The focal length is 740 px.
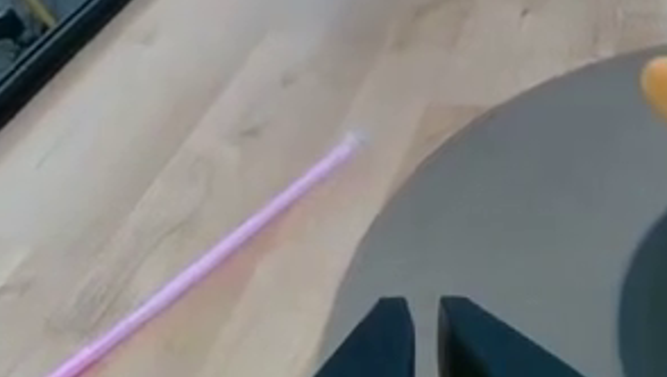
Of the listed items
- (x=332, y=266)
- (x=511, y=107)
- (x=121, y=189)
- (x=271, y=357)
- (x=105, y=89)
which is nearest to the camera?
(x=271, y=357)

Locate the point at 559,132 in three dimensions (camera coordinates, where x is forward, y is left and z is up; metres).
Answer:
(0.364, -0.112, 0.028)

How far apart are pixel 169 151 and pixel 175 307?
0.127 meters

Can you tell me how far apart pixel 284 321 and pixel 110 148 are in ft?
0.661

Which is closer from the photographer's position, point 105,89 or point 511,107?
point 511,107

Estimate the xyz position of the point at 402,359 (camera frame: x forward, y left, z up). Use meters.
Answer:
(0.083, -0.008, -0.019)

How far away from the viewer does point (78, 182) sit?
0.445 metres

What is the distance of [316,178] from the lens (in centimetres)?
38.8

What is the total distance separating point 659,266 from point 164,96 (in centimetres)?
35.0

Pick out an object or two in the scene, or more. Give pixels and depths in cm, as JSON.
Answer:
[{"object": "straw", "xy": [150, 312], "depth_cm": 34.9}]

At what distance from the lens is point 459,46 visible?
1.462 ft

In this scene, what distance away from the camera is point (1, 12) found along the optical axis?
1770 mm

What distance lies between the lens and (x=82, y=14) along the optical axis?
0.590 meters

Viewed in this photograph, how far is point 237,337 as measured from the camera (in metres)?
0.324

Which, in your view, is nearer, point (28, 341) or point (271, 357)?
point (271, 357)

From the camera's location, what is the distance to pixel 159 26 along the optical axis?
22.45 inches

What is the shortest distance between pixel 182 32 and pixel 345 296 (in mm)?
307

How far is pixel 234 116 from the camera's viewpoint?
0.453 m
